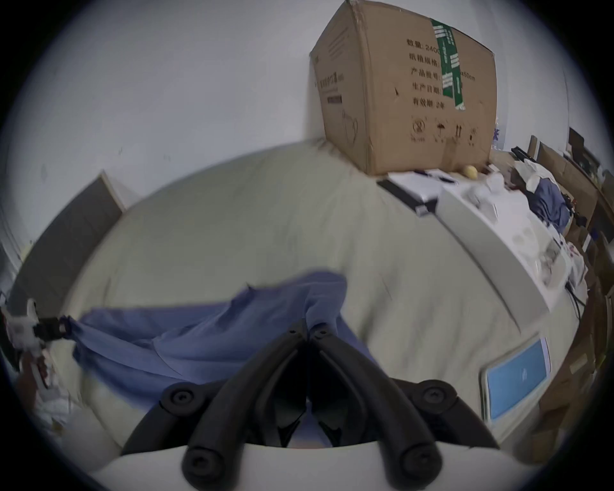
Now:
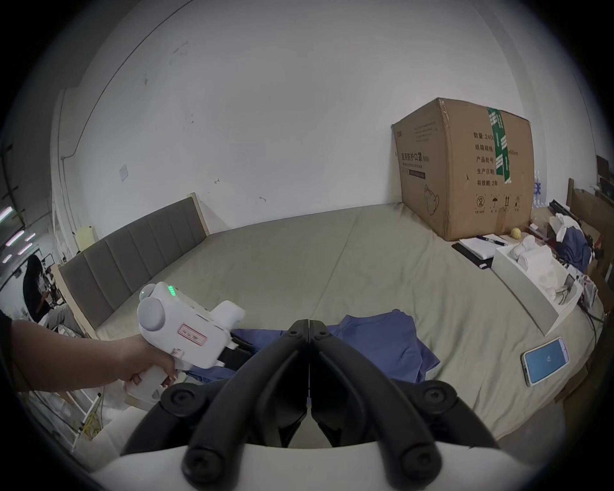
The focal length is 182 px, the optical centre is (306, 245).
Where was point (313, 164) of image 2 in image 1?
[216, 107]
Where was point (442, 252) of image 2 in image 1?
[359, 193]
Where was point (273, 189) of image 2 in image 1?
[176, 144]
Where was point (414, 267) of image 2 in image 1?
[310, 215]
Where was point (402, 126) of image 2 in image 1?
[318, 49]
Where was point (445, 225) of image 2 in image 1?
[368, 156]
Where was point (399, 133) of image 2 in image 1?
[317, 59]
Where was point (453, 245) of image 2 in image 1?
[379, 182]
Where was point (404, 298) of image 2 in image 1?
[279, 268]
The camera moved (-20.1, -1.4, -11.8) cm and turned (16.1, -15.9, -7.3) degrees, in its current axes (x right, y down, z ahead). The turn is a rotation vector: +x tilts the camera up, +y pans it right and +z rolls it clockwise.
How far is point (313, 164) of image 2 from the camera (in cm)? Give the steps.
In image 1: (216, 107)
Lens distortion: too large to triangulate
Depth ≈ 107.8 cm
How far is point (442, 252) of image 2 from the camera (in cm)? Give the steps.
In image 1: (359, 193)
Lens distortion: too large to triangulate
Depth ≈ 47.7 cm
